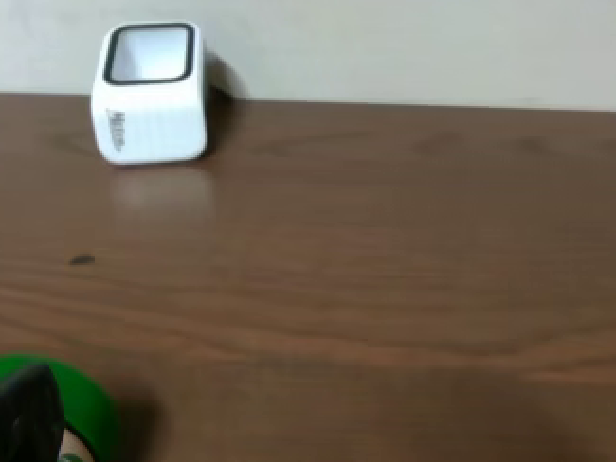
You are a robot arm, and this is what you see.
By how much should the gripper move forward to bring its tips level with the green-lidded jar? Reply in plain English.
4.2 in forward.

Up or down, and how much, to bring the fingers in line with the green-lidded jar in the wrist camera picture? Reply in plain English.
4.3 in down relative to the gripper axis.

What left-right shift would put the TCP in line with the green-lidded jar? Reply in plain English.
Should be 4.1 in left.

